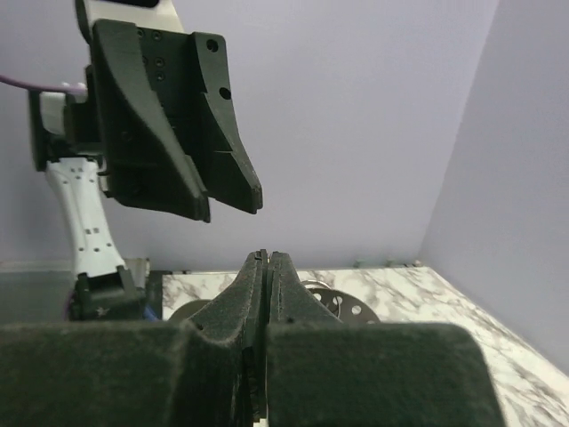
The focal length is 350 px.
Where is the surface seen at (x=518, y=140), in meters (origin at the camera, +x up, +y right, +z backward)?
(0.162, 0.500, -0.744)

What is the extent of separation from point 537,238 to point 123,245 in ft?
2.857

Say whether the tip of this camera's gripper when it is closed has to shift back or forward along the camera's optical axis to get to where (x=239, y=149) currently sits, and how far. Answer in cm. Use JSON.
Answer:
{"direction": "forward", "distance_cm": 3.9}

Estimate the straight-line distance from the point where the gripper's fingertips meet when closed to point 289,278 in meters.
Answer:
0.041

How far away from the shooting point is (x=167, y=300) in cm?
66.6

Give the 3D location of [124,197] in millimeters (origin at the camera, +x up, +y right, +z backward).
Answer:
(11, -94, -199)

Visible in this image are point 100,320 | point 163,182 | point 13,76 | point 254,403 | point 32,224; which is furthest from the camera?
point 32,224

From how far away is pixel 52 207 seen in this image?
2.214 feet

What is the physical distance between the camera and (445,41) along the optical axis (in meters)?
0.789

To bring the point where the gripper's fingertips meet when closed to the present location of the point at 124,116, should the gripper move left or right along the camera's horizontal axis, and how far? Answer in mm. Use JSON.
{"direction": "left", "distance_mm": 82}

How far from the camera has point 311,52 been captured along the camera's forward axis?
709 millimetres

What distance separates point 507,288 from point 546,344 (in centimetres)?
12.8

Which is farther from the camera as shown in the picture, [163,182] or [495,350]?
[495,350]

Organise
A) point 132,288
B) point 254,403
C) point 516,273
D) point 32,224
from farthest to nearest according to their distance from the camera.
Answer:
point 516,273 → point 32,224 → point 132,288 → point 254,403

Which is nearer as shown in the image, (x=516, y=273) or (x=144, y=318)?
(x=144, y=318)

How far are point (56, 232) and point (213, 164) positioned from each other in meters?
0.653

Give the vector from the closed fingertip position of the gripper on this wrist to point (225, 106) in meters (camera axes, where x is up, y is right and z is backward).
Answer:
(0.084, -0.031, -0.056)

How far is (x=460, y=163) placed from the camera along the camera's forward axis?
2.934 feet

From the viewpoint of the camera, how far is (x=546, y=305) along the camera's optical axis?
691 millimetres

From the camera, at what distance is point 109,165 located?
19.4cm

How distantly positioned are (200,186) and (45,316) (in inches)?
22.54

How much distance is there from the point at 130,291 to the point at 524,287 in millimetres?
765

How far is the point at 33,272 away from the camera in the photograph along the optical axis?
0.671 metres

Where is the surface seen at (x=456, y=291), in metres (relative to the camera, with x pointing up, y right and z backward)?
(-0.190, 0.427, -0.873)

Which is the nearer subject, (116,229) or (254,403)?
(254,403)

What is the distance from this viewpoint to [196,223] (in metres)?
0.783

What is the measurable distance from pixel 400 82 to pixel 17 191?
82.3 centimetres
